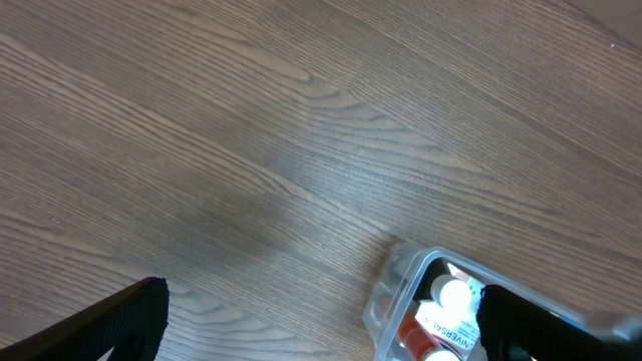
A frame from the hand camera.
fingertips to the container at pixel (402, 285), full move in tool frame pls Right by 0.079m, down by 0.159m, forward by 0.171m.
